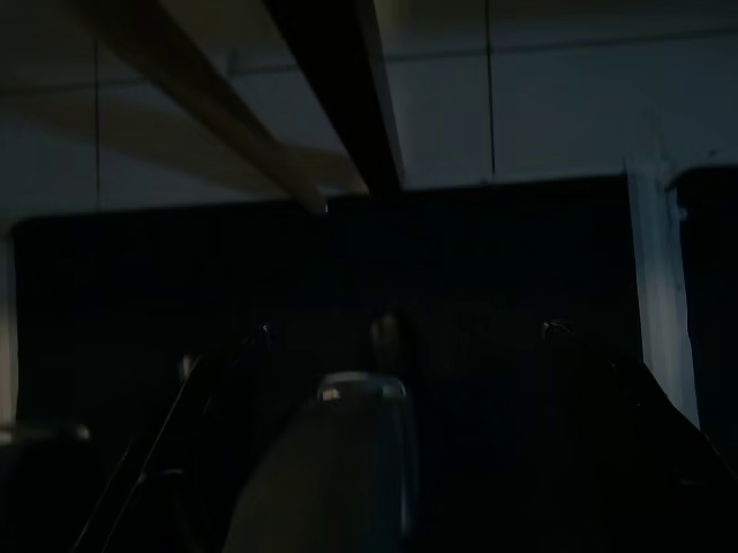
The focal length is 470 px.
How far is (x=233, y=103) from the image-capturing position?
1.256ft

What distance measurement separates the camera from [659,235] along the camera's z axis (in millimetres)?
595

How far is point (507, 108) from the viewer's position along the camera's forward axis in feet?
2.092

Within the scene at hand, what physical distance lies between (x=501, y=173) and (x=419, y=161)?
112 mm

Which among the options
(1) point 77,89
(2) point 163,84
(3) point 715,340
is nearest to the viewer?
(2) point 163,84

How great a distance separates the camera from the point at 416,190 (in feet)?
2.092

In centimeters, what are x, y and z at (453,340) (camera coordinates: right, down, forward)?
(11.3, 9.1, 61.1)

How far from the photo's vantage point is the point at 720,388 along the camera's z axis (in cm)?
56.6

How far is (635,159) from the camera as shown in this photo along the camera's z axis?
24.02 inches

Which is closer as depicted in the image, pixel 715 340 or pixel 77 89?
pixel 715 340

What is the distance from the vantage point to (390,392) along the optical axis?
0.287m

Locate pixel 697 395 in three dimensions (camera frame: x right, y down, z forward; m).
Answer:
(0.408, 0.154, 0.571)

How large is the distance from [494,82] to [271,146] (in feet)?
1.163

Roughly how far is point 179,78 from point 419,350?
42.7cm

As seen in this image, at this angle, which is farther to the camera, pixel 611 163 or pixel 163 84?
pixel 611 163

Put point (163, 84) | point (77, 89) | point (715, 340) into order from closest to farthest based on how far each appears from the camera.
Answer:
1. point (163, 84)
2. point (715, 340)
3. point (77, 89)

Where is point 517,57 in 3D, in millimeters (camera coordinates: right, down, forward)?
(208, -298, 643)

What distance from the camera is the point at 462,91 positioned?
64.6 cm

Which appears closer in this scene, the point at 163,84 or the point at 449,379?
the point at 163,84

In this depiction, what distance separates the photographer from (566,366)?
98 millimetres

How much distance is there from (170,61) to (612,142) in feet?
1.823

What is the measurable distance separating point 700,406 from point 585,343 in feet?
2.037

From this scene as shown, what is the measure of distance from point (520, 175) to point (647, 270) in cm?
20.2
